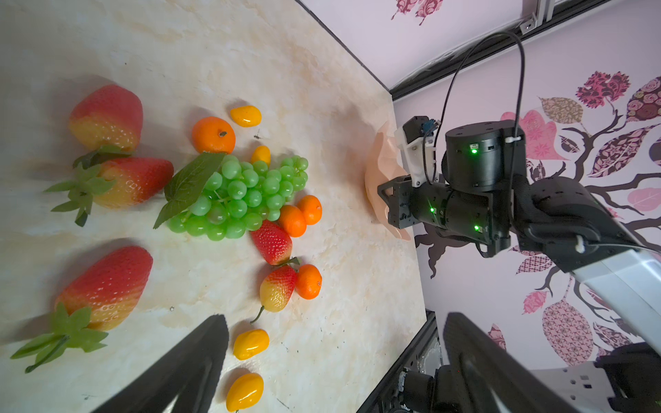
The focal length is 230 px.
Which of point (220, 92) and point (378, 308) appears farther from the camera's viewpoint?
point (378, 308)

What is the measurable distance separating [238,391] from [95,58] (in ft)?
1.01

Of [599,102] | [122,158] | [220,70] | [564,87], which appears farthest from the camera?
[564,87]

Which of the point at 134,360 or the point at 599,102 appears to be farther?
the point at 599,102

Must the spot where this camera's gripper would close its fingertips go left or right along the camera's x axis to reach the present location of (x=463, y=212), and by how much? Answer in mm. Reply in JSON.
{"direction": "right", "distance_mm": 152}

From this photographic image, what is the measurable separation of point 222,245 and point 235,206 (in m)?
0.05

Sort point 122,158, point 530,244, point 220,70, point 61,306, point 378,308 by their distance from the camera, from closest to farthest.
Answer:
point 61,306 < point 122,158 < point 530,244 < point 220,70 < point 378,308

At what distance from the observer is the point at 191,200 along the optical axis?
17.7 cm

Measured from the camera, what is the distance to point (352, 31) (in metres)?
0.60

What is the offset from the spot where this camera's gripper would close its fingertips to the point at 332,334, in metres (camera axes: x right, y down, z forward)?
(-0.001, 0.151, 0.270)

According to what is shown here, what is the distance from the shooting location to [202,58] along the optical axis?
270 millimetres

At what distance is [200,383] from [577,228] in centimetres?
29.2

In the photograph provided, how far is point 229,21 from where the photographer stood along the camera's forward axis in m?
0.31

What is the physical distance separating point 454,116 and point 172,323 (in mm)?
857

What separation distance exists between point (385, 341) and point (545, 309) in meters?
0.47

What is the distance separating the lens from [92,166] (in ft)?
0.53

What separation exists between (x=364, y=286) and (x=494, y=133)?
13.44 inches

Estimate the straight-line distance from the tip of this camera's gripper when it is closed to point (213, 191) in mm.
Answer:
181

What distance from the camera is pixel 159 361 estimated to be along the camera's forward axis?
0.07 m

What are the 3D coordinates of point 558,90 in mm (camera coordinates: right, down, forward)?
(607, -270, 617)

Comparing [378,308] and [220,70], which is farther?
[378,308]

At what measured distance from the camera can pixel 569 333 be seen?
583mm

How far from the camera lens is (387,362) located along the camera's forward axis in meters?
0.49

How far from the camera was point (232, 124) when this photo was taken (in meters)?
0.29

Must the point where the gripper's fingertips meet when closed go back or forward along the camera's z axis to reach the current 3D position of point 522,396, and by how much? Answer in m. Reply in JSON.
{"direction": "back", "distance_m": 0.039}

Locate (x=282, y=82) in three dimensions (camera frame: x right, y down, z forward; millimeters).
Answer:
(-81, -176, 375)

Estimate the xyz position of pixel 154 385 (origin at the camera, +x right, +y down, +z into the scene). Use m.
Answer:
(-0.049, 0.048, 0.063)
